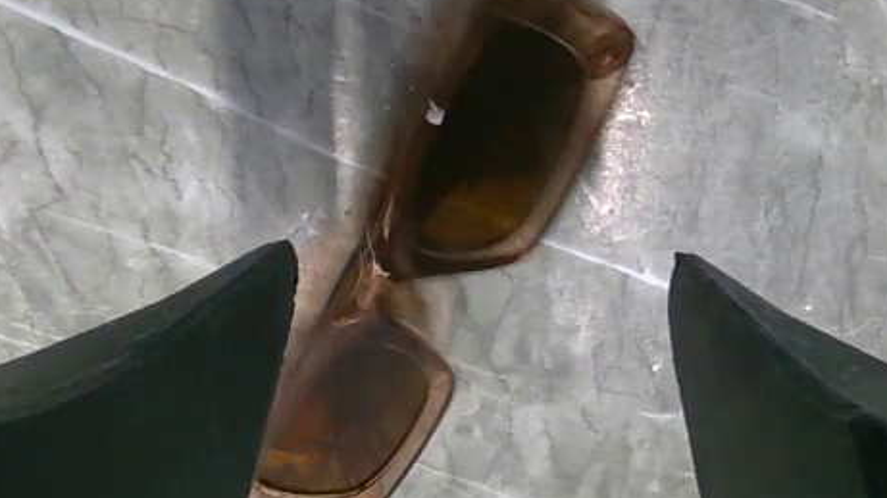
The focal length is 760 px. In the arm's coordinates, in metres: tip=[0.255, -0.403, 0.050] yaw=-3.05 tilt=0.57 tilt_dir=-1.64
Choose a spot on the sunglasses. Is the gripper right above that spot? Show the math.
Sunglasses: pixel (478, 174)
Going straight down, the gripper lands at: (473, 203)
Gap right in the image ≈ 0.001 m
Gap up in the image ≈ 0.007 m
Image right, in the arm's axes = (cos(yaw), sin(yaw)) = (cos(-3.05), sin(-3.05)) = (-0.996, -0.091)
Image up, in the arm's axes = (-sin(yaw), cos(yaw)) = (0.091, -0.996)
Move = gap right × image right + gap up × image up = 0.001 × (-0.996, -0.091) + 0.007 × (0.091, -0.996) = (0.000, -0.007) m
Goal = tip + move = (0.255, -0.403) + (0.000, -0.007) = (0.255, -0.410) m
Length of the move = √(0.000² + (-0.007)²) = 0.007 m
Lined up (within 0.02 m)? 0.007 < 0.02, so yes
